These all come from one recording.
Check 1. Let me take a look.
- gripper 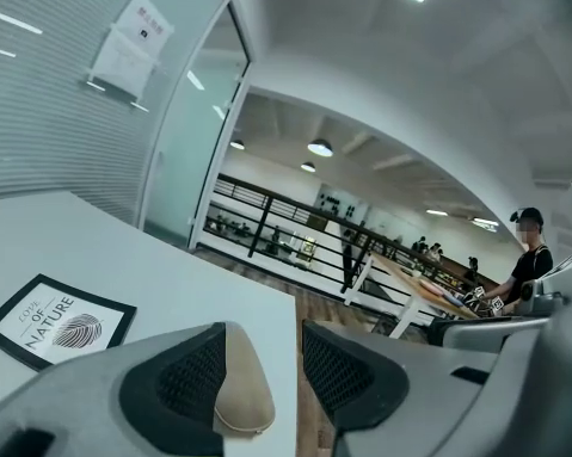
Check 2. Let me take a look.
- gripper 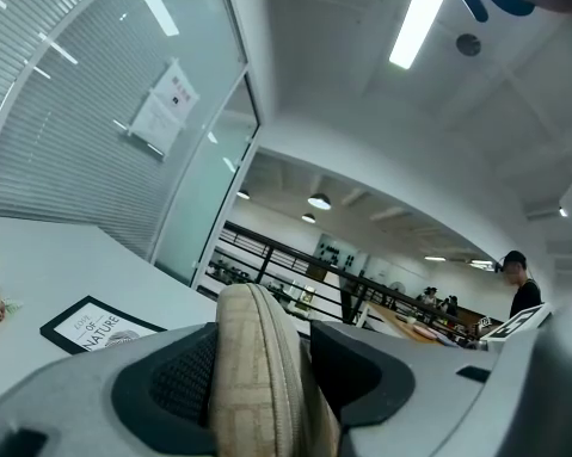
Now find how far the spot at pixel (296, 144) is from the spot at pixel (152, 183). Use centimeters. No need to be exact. 193 cm
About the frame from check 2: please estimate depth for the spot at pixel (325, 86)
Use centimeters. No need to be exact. 243 cm
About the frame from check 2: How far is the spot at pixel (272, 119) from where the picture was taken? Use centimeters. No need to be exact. 238 cm
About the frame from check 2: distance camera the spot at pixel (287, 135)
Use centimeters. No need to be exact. 237 cm
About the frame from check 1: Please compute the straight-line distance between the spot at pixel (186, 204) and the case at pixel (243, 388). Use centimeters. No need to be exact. 186 cm
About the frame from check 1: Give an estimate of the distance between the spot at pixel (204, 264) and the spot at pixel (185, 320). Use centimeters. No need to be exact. 21 cm
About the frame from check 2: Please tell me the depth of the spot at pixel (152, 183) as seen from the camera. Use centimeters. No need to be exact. 92 cm
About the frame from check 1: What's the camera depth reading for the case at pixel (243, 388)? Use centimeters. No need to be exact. 16 cm
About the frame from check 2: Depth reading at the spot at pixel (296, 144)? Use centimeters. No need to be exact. 235 cm
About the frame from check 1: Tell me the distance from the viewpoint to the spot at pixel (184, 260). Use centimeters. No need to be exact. 43 cm
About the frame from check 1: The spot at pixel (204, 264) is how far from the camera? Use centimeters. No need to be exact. 46 cm
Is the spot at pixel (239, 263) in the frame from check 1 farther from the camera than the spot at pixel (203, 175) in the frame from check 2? yes
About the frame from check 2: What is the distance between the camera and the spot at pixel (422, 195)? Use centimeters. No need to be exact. 226 cm
